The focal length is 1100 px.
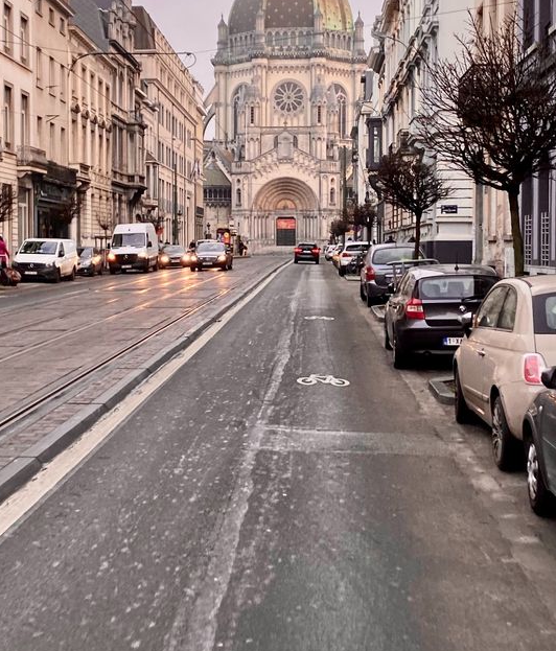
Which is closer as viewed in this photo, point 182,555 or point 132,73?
point 182,555

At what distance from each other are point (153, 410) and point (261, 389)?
1.97 metres

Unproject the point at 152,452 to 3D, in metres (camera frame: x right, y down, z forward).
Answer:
(-0.98, 0.98, 8.64)

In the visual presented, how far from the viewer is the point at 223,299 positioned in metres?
29.4

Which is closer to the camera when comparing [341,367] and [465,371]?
[465,371]

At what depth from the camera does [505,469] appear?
8390mm

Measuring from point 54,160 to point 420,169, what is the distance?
28.3m

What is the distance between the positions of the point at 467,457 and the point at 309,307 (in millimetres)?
18314

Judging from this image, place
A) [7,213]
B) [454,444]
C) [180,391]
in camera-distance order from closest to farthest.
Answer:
[454,444], [180,391], [7,213]

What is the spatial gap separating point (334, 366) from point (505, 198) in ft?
52.5

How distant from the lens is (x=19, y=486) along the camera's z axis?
291 inches

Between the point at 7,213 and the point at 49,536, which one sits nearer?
the point at 49,536

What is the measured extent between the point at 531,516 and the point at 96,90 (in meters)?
62.7

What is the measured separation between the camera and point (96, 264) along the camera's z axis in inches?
1963

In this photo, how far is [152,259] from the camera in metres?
54.8

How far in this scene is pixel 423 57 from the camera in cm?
4060

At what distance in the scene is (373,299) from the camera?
27799 mm

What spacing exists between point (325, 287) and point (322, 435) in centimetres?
2968

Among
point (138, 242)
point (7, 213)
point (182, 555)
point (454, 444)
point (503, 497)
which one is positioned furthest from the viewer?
point (138, 242)

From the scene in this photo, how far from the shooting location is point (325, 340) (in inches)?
740

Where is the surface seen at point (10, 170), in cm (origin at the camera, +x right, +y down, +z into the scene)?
(-1224, -707, 4945)

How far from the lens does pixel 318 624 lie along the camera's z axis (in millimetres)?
4998

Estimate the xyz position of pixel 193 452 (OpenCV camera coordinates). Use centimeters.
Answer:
(-66, 99, 871)
